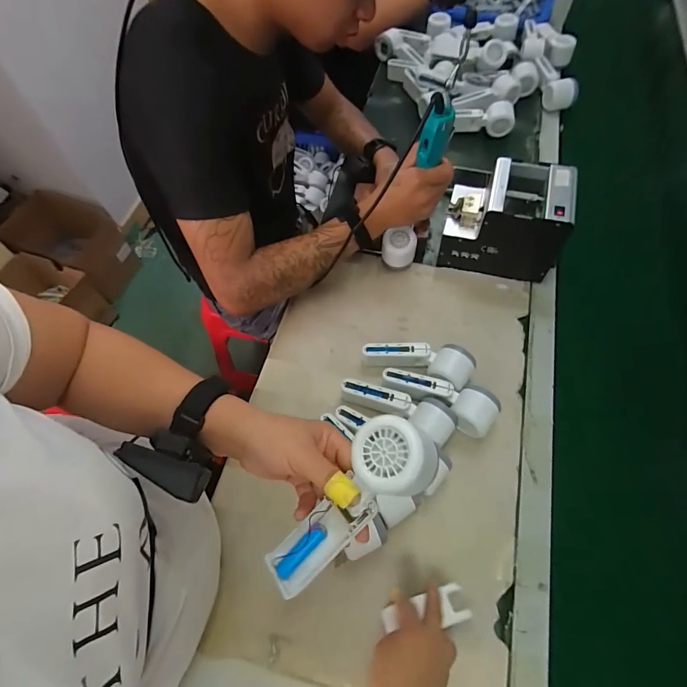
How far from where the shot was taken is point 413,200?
578mm

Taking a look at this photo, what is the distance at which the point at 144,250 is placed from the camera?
163.5cm

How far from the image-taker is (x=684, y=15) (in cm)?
101.0

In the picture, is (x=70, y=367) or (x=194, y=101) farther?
(x=194, y=101)

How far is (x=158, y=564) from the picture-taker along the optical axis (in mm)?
359

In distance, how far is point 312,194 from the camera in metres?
1.29

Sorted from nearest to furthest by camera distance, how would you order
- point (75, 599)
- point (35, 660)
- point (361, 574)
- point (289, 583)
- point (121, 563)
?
point (35, 660), point (75, 599), point (121, 563), point (289, 583), point (361, 574)

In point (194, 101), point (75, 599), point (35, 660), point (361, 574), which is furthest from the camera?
point (194, 101)

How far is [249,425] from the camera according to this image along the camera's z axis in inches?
13.33

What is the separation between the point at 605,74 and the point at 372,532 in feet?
4.52

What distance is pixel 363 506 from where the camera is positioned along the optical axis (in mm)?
317

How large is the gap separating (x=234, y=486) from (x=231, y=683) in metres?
0.22

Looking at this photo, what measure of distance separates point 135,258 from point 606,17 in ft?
5.64

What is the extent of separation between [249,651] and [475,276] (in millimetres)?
636

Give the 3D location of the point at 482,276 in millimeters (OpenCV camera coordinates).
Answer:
(245, -117, 707)

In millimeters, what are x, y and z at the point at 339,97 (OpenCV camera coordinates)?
(-8, -501, 815)

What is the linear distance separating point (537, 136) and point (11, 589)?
40.95 inches

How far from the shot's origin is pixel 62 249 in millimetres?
1463

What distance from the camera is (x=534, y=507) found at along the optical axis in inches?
20.90

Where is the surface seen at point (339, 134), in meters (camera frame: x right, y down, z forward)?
(-0.009, -0.435, 0.835)

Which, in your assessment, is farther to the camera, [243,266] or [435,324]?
[435,324]

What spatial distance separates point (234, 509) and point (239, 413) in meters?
0.27

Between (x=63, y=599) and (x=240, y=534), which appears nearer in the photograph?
(x=63, y=599)
